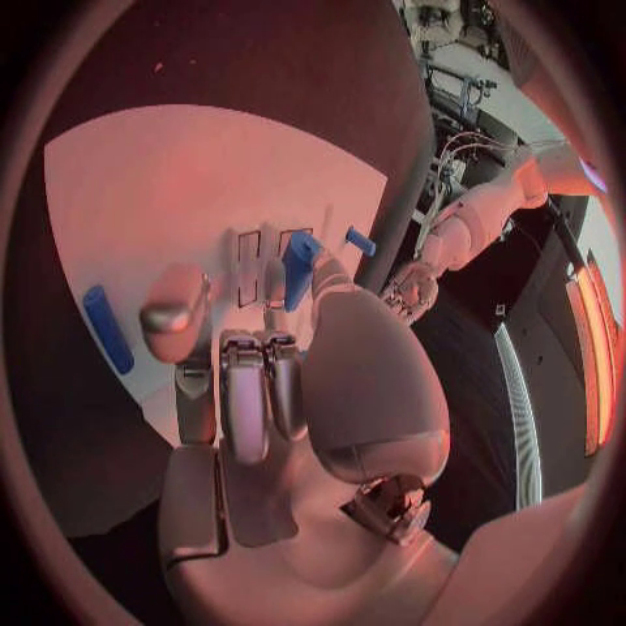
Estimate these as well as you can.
Input: Roughly how much farther back than pixel [202, 244] is pixel [365, 260] (metres)? Round it.
Output: 0.28 metres
Input: Say the depth of pixel [367, 247]. Give it in metres. Round it.
Output: 0.22 metres
Input: Where along the depth axis is pixel [193, 223], counting from the camera (metres)? Round it.
Output: 0.09 metres
Input: If I'm looking through this camera, how far away is pixel [284, 137] (metres)? Round it.
Output: 0.11 metres
Input: How long would a straight line from pixel [284, 137] to pixel [367, 247] be (metres)? Round it.
Output: 0.15 metres
Input: What is the true 3D distance from pixel [193, 223] to pixel [365, 260] (metres)? Round it.
Output: 0.36 metres
